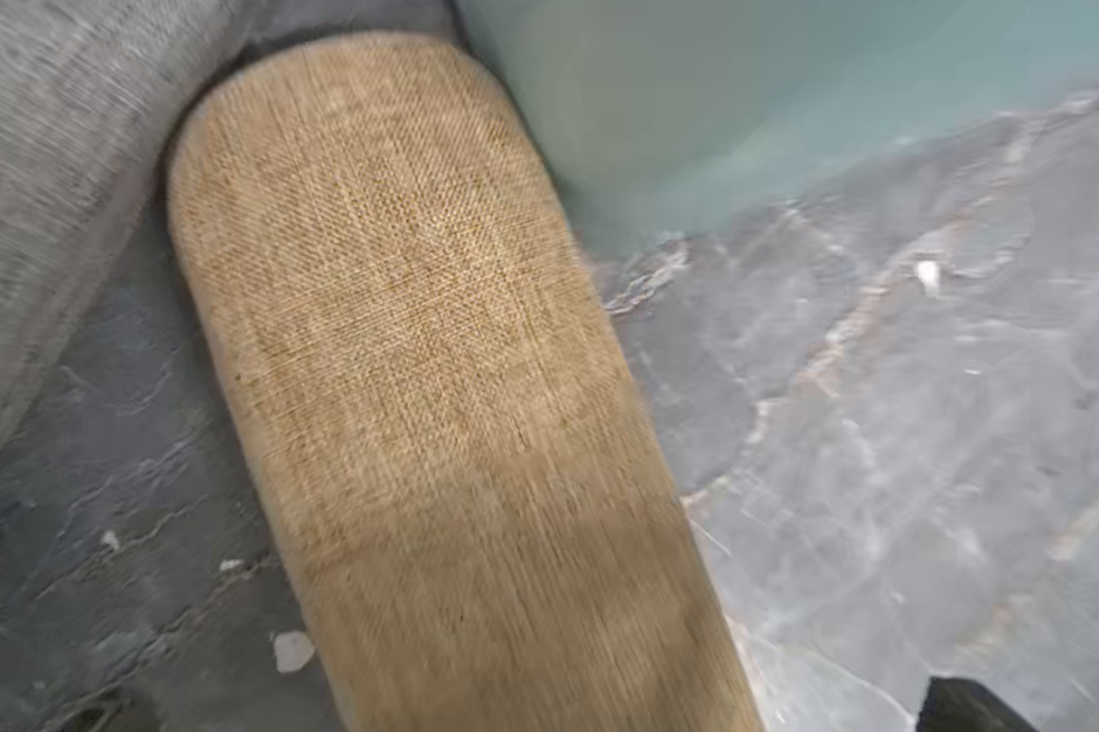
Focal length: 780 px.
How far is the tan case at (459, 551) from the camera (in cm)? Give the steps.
True size ≈ 6.0 cm
Endpoints: (303, 611), (669, 472)
Size in pixels = √((669 - 303)² + (611 - 472)²) = 392 px
Distance = focal length · true size / size in pixels = 780 · 6.0 / 392 = 11.9 cm
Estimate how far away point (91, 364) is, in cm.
14.1
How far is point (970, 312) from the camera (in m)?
0.186
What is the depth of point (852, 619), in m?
0.168
